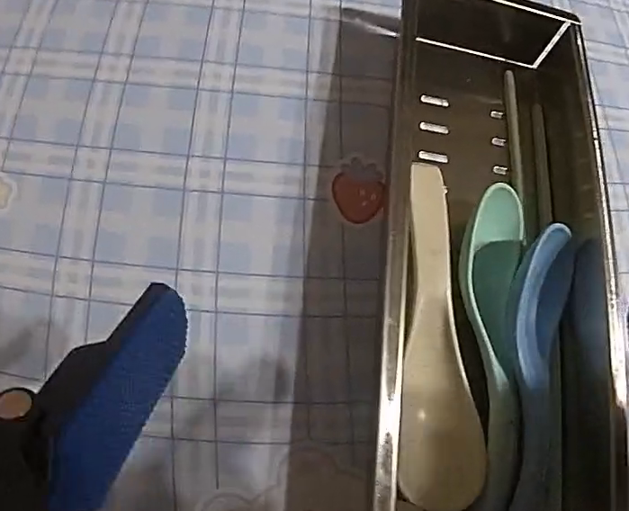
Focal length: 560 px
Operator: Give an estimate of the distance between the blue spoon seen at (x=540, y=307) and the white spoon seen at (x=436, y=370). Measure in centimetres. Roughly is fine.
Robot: 5 centimetres
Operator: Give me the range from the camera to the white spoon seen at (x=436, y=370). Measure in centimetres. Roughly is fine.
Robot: 20 centimetres
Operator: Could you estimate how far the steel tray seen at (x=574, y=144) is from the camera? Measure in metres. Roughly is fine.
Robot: 0.23 metres
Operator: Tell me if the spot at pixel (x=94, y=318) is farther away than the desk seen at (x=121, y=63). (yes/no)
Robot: no
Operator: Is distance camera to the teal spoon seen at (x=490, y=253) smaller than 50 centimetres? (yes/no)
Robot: yes
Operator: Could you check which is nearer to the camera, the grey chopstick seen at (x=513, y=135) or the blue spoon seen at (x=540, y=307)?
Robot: the blue spoon
